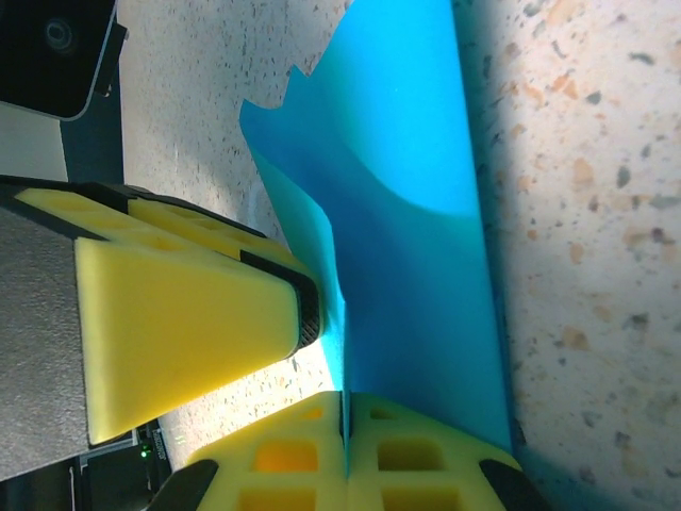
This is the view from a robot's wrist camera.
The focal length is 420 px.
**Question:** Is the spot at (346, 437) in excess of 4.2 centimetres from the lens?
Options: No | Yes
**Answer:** Yes

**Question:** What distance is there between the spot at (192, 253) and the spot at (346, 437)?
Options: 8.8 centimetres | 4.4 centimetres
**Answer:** 4.4 centimetres

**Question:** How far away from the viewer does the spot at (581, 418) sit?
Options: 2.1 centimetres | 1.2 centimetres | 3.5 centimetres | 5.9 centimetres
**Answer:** 5.9 centimetres

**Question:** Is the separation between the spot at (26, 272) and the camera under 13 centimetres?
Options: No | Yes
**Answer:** Yes

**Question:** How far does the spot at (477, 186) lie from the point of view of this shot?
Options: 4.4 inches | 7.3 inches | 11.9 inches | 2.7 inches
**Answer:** 2.7 inches

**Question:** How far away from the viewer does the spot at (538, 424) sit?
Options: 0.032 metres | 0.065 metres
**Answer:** 0.065 metres

